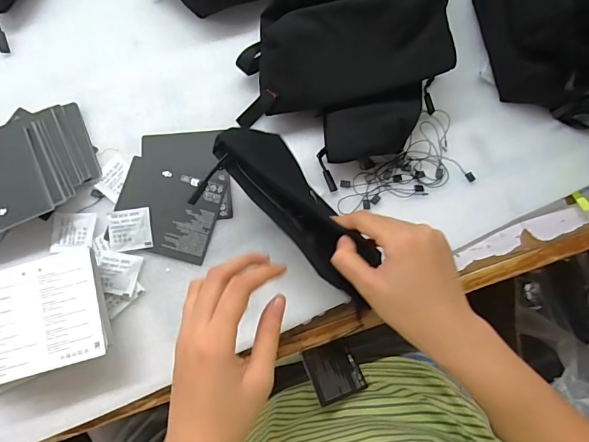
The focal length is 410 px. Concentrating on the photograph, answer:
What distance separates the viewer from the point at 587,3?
0.374m

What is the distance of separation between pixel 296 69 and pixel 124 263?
0.252 metres

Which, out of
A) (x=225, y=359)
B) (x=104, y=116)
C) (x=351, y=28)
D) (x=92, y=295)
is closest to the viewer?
(x=225, y=359)

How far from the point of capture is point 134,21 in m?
0.472

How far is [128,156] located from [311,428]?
0.317 metres

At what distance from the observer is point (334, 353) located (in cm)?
40.6

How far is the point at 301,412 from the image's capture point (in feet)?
1.244

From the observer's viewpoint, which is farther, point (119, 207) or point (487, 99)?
point (487, 99)

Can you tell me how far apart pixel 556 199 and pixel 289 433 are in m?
0.356

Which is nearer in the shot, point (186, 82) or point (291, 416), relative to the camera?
point (291, 416)

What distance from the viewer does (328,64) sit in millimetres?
405

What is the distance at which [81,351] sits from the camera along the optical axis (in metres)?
0.338

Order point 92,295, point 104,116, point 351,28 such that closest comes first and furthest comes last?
point 92,295 → point 351,28 → point 104,116

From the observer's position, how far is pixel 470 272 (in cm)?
41.6

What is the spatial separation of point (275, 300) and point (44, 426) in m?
0.249

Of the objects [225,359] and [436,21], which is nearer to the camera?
[225,359]

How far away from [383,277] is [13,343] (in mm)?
307

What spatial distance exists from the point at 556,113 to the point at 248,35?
13.76 inches

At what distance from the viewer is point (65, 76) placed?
0.452m

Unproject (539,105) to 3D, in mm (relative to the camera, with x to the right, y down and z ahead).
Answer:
(266, -126, 445)

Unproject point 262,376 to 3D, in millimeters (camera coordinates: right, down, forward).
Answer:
(-22, 105, 277)

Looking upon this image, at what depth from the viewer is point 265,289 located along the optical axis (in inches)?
15.61

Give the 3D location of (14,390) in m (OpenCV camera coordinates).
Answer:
(-0.254, 0.154, 0.370)
